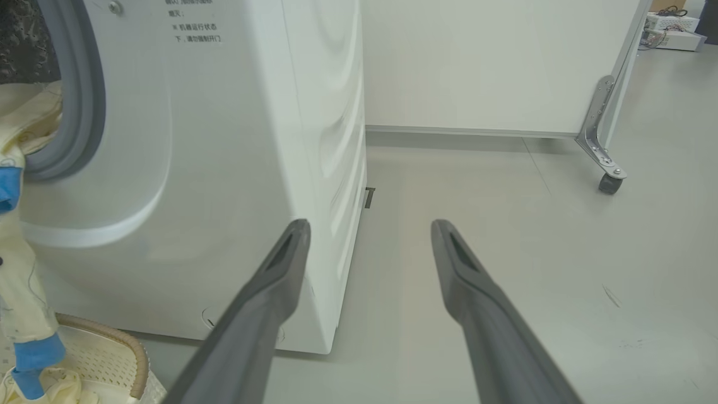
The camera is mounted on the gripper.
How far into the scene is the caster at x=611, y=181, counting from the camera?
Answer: About 24.5 in.
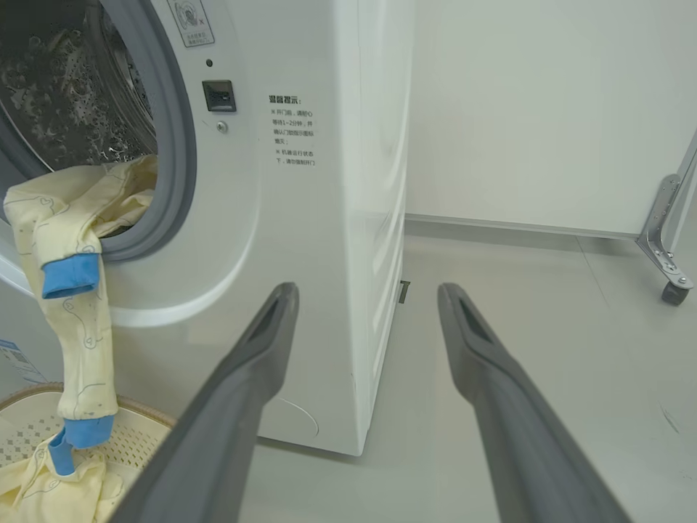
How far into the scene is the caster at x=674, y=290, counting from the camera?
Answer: About 24.5 in.
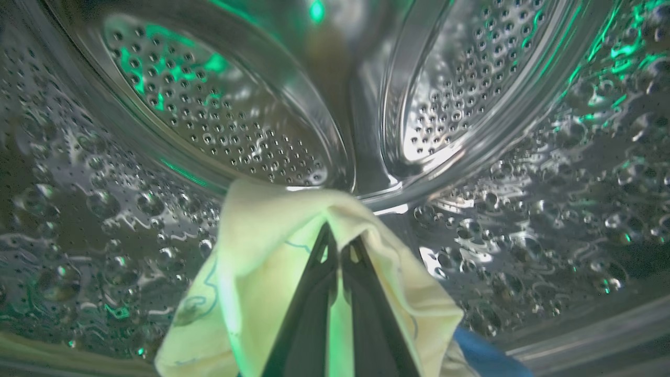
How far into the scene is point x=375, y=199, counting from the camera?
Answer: About 11.0 in.
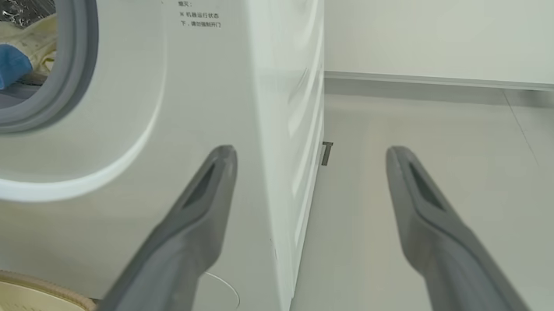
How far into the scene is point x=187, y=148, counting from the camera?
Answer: About 11.1 in.
